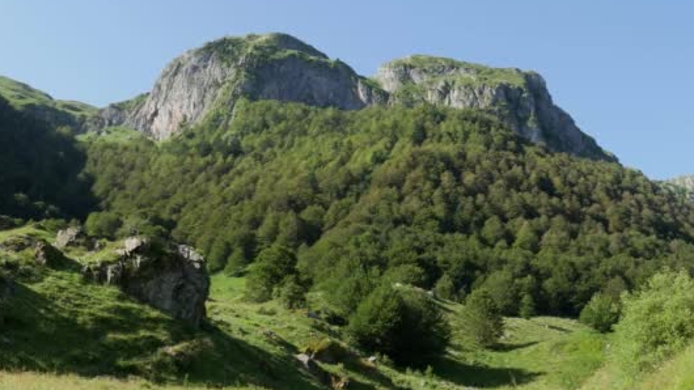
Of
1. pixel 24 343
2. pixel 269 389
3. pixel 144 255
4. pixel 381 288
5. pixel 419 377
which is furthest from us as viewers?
pixel 381 288

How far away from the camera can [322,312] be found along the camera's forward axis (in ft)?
238

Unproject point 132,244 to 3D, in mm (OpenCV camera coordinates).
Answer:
(-13477, 3095, 36102)

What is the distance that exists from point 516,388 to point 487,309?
23308mm

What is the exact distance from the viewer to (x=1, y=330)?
24.6 meters

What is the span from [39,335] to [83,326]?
2.27 meters

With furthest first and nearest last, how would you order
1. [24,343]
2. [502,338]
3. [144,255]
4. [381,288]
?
[502,338] > [381,288] > [144,255] > [24,343]

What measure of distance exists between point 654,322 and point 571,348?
3626 centimetres

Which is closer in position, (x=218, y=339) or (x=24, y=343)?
(x=24, y=343)

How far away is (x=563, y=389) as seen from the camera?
2041 inches

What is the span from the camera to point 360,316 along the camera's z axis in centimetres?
6097

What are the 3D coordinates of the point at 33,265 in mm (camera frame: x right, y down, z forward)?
(-17690, 3957, 32196)

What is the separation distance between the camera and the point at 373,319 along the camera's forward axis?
6033 centimetres

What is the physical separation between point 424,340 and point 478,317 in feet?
53.7

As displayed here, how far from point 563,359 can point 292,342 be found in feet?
103

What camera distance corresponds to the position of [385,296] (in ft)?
207

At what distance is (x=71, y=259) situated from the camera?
34.6m

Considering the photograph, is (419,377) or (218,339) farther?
(419,377)

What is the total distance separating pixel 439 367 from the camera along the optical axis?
59.8m

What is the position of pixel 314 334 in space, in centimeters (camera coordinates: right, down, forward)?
(-292, 1261, 5251)

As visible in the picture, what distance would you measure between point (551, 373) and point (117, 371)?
148 feet

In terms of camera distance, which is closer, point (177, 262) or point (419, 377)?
point (177, 262)

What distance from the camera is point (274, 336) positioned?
145ft
